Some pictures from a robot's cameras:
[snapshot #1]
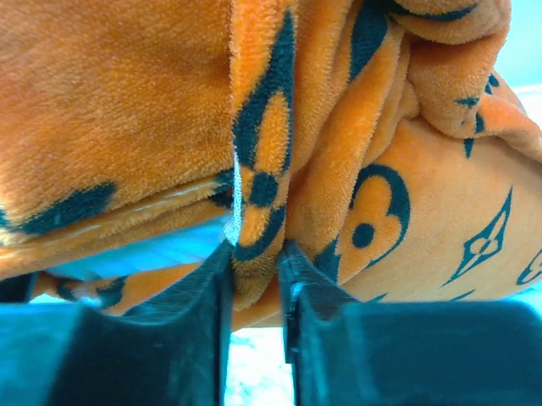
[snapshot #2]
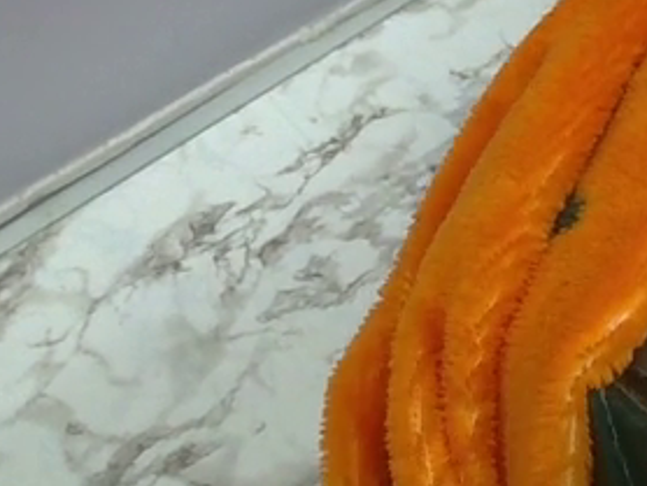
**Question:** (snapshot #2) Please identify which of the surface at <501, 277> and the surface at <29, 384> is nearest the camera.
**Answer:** The surface at <501, 277>

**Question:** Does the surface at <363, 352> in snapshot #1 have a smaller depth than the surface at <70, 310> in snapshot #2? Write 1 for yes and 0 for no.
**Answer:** 1

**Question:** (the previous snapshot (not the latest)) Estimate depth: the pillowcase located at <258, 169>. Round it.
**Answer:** 11 cm

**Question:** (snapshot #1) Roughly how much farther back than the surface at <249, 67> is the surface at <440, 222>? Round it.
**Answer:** 9 cm

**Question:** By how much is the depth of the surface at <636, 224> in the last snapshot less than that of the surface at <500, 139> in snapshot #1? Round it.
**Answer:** 8 cm

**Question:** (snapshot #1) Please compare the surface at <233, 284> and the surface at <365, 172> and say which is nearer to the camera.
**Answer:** The surface at <233, 284>

